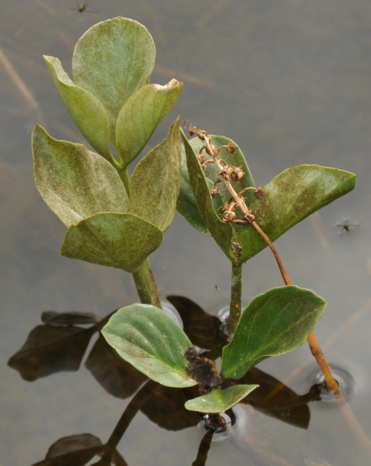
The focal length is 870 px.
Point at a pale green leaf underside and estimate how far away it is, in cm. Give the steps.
Location: (114, 63)
Edges: (111, 141), (122, 17)
Size in pixels = √((122 − 111)² + (141 − 17)²) = 124 px
Actual size ≈ 5.8 cm
Distance = focal length × actual size ÷ size in pixels = 870 × 5.8 ÷ 124 = 40.7 cm
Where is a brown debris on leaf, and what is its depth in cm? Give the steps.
Location: (202, 371)
Edges: (187, 349), (214, 386)
Size in pixels = √((214 − 187)² + (386 − 349)²) = 46 px
Actual size ≈ 2.0 cm
Distance = focal length × actual size ÷ size in pixels = 870 × 2.0 ÷ 46 = 37.8 cm
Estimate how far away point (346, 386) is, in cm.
40.3
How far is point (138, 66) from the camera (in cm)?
40.2
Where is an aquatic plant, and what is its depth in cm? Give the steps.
Location: (152, 204)
Edges: (77, 45), (334, 392)
Size in pixels = √((334 − 77)² + (392 − 45)²) = 432 px
Actual size ≈ 18.4 cm
Distance = focal length × actual size ÷ size in pixels = 870 × 18.4 ÷ 432 = 37.1 cm
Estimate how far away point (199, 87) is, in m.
0.530
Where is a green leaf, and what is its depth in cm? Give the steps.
Location: (207, 202)
Edges: (180, 131), (232, 260)
Size in pixels = √((232 − 180)² + (260 − 131)²) = 139 px
Actual size ≈ 5.9 cm
Distance = focal length × actual size ÷ size in pixels = 870 × 5.9 ÷ 139 = 36.9 cm
